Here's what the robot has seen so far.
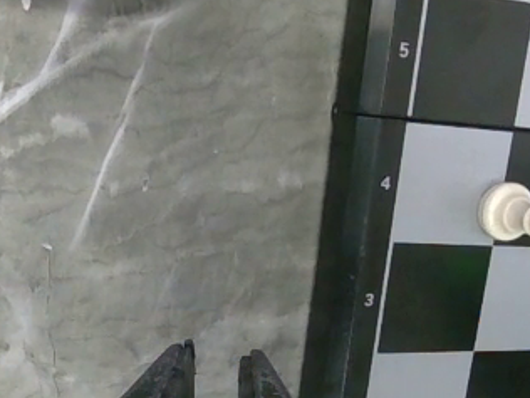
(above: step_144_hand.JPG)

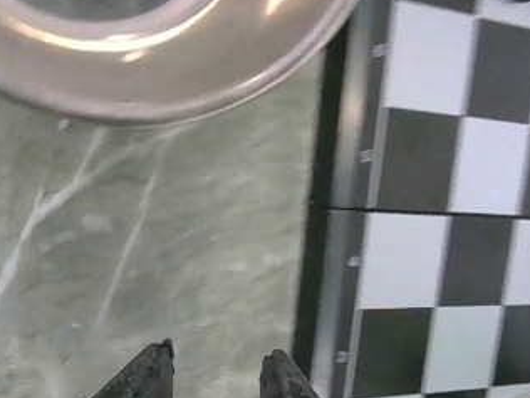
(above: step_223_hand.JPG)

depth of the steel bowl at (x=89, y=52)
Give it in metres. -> The camera is 0.194 m from the steel bowl at (x=89, y=52).
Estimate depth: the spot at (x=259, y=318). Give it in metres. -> The depth is 0.236 m.
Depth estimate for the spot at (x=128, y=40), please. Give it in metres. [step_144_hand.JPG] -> Around 0.180 m.
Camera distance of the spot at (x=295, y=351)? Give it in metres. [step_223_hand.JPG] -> That's 0.242 m.
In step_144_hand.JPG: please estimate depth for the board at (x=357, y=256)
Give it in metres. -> That's 0.193 m.
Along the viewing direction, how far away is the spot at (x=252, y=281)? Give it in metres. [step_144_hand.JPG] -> 0.201 m.
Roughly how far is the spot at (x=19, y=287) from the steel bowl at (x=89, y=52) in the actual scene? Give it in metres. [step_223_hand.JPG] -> It comes to 0.067 m.
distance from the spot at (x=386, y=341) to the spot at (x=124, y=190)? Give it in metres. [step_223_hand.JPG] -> It comes to 0.101 m.
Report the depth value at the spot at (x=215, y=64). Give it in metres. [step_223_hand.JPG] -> Around 0.190 m.
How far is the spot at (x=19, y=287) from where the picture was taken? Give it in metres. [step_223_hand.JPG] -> Looks like 0.200 m.
